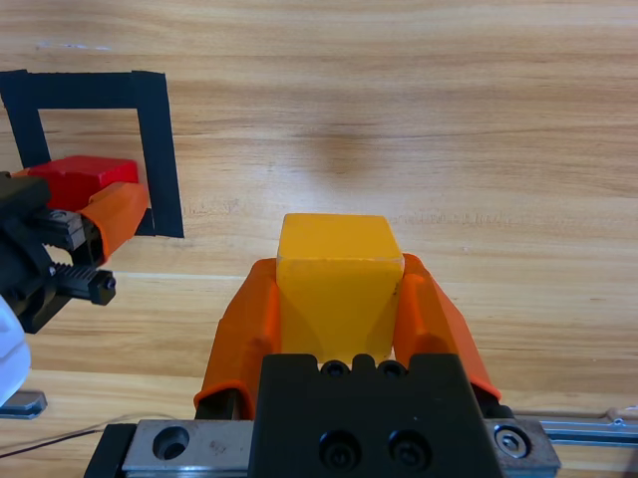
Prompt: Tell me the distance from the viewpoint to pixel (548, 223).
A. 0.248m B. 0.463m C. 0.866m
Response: A

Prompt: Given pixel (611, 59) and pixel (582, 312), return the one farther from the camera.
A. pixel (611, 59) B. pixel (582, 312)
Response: B

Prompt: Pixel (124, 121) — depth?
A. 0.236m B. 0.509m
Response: A

